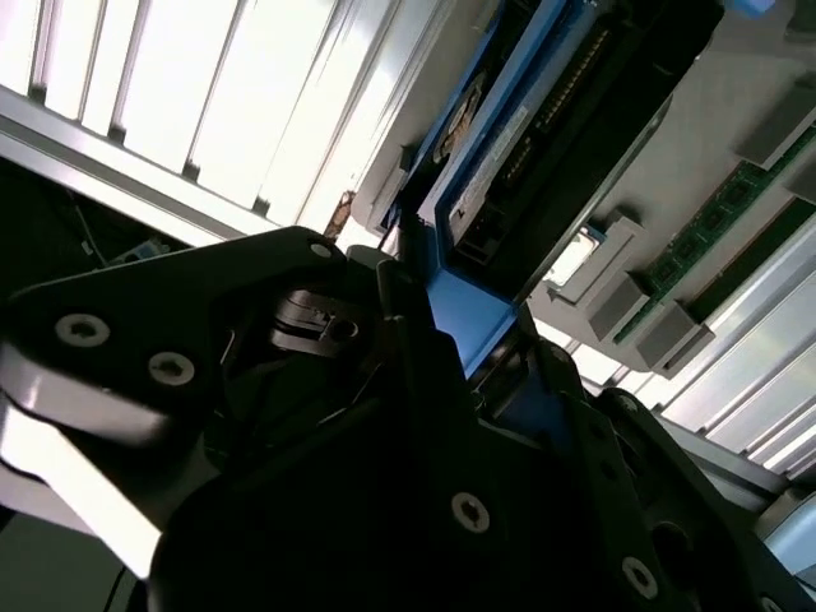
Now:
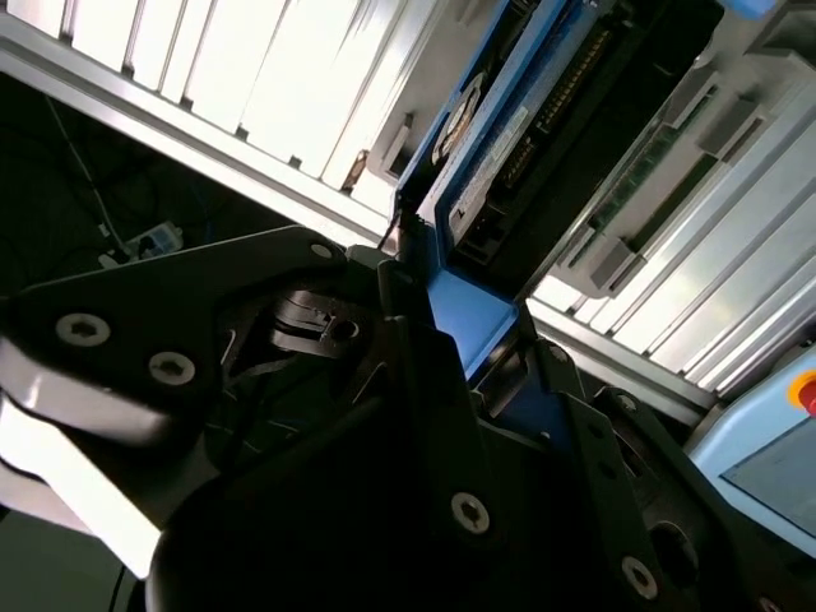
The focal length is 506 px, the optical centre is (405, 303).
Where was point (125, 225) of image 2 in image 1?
[109, 243]
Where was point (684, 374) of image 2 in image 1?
[747, 454]
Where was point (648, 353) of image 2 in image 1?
[704, 431]
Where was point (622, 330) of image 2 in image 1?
[673, 406]
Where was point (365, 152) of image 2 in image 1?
[350, 194]
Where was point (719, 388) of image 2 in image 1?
[791, 468]
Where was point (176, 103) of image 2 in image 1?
[104, 136]
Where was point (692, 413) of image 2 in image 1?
[756, 498]
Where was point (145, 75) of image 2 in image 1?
[61, 101]
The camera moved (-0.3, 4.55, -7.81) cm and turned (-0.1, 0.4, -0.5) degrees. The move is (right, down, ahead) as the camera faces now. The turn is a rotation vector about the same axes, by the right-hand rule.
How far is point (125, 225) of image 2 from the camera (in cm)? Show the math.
In image 1: (109, 243)
Lens distortion: small
Corrected for the turn = (109, 243) rotated by (0.1, -0.4, 0.5) degrees = (105, 239)
Shift in x = 105 − 125 = -20 px
Pixels from centre = 105 − 405 = -300 px
Depth = (focal length × move right − pixels from centre × move ahead) / shift = (506 × (-0.3) − (-300) × (-7.81)) / (-20) = (-151.8 − 2343) / (-20) = -2494.8 / (-20) = 124.7 cm
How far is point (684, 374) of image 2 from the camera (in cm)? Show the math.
In image 1: (747, 454)
Lens distortion: small
Corrected for the turn = (747, 454) rotated by (0.1, -0.4, 0.5) degrees = (740, 455)
Shift in y = 455 − 374 = 81 px
Pixels from centre = 455 − 303 = 152 px
Depth = (focal length × move down − pixels from centre × move ahead) / shift = (506 × 4.55 − 152 × (-7.81)) / 81 = (2302.3 − (-1187.12)) / 81 = 3489.42 / 81 = 43.1 cm
